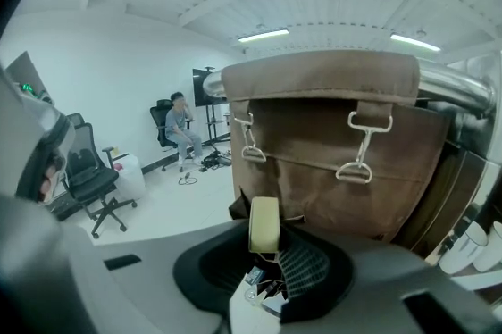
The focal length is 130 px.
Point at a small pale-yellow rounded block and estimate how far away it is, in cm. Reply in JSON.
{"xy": [265, 224], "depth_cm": 9.2}
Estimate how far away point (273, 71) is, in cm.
9.5
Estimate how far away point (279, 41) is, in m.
3.306
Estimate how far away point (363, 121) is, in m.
0.078
